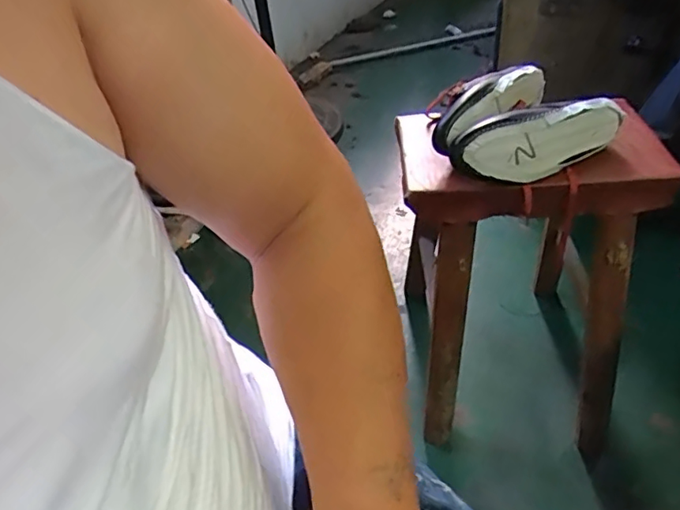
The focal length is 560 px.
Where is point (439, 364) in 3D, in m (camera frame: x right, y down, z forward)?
(0.160, 0.176, 0.899)

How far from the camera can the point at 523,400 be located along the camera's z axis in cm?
112.0

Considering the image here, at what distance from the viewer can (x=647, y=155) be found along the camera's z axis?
2.690 ft

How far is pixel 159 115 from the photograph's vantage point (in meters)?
0.23

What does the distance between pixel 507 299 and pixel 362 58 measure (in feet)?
4.93

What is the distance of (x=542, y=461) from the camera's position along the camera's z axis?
95.5cm

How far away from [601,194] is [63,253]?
69.9 cm

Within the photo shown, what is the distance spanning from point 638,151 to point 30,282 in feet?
2.82

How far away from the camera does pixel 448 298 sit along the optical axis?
85.7cm

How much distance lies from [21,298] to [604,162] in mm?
763

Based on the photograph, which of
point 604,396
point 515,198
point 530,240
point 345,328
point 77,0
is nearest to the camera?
point 77,0

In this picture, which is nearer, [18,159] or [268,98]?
[18,159]

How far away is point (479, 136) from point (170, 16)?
0.52 m

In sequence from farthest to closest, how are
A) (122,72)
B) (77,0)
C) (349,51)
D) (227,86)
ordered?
(349,51)
(227,86)
(122,72)
(77,0)

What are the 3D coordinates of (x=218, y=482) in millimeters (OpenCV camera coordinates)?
(-62, 117, 288)

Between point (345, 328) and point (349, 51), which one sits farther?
point (349, 51)

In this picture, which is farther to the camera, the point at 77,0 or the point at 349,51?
the point at 349,51

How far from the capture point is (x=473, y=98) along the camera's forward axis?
0.81 metres

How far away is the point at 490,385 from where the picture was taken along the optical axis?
1152 mm

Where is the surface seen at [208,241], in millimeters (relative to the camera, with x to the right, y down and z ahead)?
(-97, -10, 413)

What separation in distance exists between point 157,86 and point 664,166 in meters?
0.77

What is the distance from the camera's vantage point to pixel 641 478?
3.117 feet

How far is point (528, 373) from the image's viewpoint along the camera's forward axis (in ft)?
3.71
